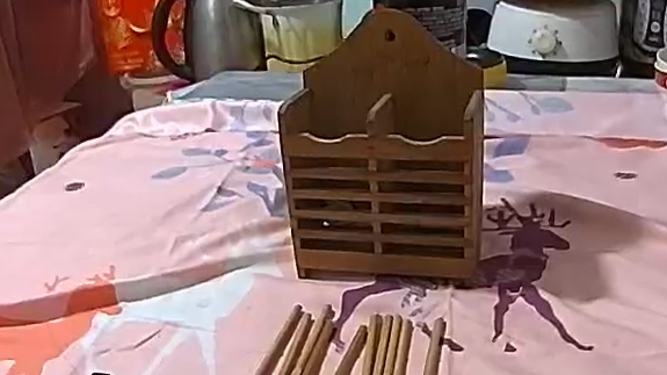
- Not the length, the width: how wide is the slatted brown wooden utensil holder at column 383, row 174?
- 15.0 cm
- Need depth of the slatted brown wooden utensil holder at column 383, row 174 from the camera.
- 51.8 cm
